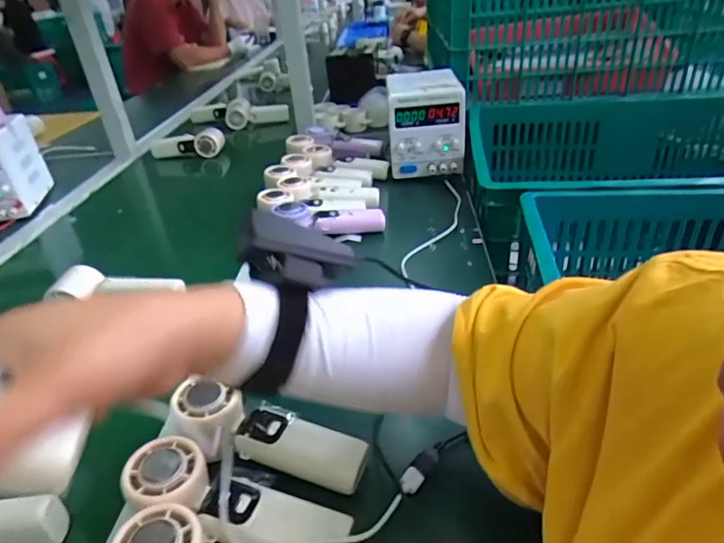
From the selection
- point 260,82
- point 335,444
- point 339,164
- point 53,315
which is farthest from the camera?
point 260,82

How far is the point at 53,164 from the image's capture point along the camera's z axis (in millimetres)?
1161

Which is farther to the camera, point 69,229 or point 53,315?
point 69,229

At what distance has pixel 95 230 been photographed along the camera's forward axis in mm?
1286

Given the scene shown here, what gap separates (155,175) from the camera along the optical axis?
47.18 inches

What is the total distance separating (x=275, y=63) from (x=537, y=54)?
1.13 meters

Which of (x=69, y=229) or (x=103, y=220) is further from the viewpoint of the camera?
(x=103, y=220)

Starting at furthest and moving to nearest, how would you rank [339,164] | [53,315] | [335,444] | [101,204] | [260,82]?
[260,82]
[101,204]
[339,164]
[335,444]
[53,315]

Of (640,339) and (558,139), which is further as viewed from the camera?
(558,139)

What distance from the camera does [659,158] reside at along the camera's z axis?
1067mm

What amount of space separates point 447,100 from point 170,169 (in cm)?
69.4

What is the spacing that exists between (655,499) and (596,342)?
0.216 ft

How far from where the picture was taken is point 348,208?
76.5 centimetres

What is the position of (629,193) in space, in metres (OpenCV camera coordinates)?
(0.357, -0.105, 0.667)

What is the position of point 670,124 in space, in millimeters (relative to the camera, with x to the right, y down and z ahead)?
(633, -302, 1022)

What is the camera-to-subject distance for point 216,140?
3.677 ft

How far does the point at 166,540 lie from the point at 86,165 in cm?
112.7

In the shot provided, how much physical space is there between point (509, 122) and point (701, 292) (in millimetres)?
943

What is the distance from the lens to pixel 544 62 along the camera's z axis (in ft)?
3.61

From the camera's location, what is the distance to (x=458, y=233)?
0.71 metres

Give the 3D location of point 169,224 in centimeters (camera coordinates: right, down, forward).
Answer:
(-49.4, -12.1, 127.8)

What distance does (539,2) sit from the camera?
3.285 ft

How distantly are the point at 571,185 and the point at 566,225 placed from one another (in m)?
0.06
